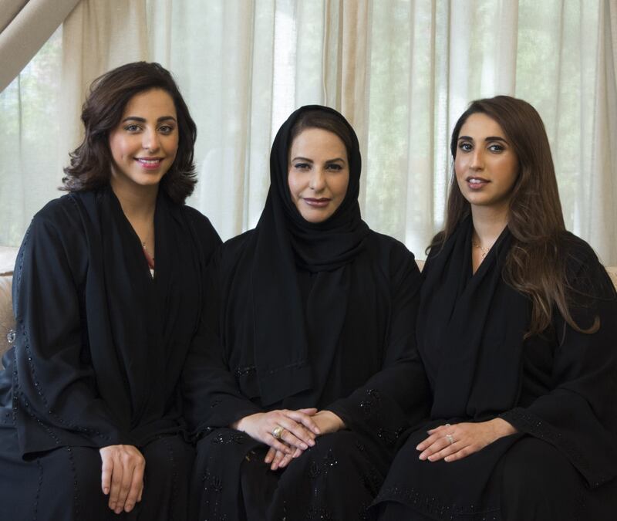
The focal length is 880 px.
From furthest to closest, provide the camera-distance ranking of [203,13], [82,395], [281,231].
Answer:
[203,13] → [281,231] → [82,395]

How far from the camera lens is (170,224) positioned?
277 centimetres

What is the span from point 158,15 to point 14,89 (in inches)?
26.5

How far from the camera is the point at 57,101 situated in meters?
3.64

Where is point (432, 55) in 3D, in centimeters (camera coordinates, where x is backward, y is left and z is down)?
(-382, -54, -89)

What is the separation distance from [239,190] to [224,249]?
910 millimetres

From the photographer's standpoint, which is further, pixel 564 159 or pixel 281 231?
pixel 564 159

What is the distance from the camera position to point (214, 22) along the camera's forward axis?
3773 mm

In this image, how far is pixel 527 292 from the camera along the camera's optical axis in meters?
2.52

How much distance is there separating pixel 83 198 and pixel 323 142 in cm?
74

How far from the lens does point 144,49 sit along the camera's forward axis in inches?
141

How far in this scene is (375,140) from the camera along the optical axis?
393 centimetres

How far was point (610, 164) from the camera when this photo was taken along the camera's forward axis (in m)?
4.01

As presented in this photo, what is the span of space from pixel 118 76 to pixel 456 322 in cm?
124

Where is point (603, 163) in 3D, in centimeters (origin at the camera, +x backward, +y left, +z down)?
(-399, -133, -44)

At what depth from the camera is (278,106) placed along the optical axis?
3850 mm

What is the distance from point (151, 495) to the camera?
231 cm

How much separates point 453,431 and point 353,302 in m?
0.54

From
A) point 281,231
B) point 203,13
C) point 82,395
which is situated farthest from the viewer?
point 203,13

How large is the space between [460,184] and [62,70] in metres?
1.80

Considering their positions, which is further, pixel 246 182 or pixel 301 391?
pixel 246 182

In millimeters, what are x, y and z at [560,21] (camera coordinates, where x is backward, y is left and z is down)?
(-4008, -1142, -1081)

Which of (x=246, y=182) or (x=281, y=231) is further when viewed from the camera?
(x=246, y=182)
